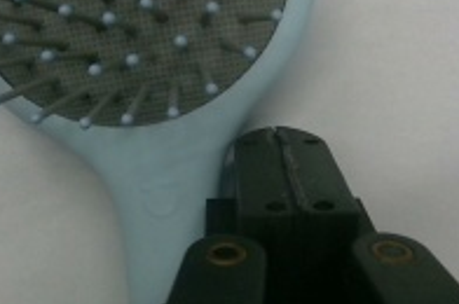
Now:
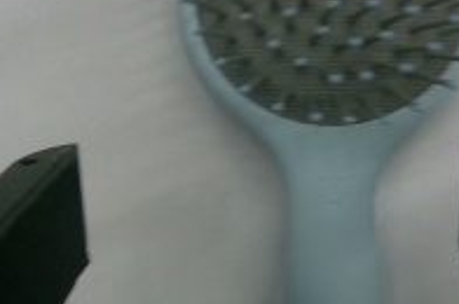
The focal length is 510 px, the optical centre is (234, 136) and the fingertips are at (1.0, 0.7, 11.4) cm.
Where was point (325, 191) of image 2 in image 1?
[152, 205]
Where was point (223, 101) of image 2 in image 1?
[30, 123]
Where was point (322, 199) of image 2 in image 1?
[149, 216]
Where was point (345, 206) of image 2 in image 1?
[178, 220]
